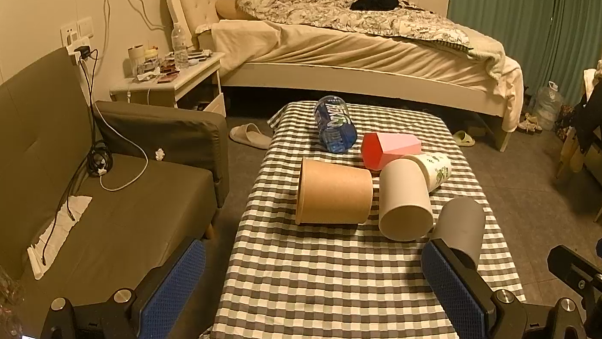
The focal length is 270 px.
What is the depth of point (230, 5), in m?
1.459
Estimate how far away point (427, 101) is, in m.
1.340
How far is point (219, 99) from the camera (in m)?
1.338
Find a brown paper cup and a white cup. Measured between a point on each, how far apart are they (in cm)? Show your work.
Brown paper cup: at (335, 193), depth ≈ 30.9 cm
White cup: at (407, 219), depth ≈ 30.6 cm
Gap across the image ≈ 9.5 cm
Depth gap = 30.9 − 30.6 = 0.3 cm
Distance = √(gap across the image² + depth gap²) = √(9.5² + 0.3²) = 9.5 cm
